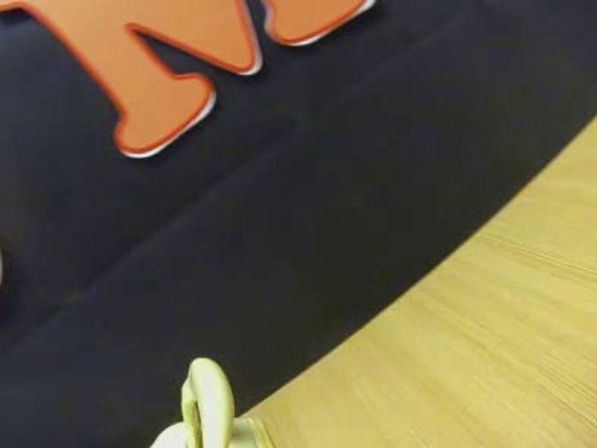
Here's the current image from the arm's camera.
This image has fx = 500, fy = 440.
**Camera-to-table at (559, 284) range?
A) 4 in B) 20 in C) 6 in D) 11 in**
B)

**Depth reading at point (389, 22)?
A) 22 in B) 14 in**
A)

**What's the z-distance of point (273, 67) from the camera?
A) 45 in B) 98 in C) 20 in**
C)

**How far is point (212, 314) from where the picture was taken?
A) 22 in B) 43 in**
A)

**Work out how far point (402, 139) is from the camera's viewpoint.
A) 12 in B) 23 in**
B)

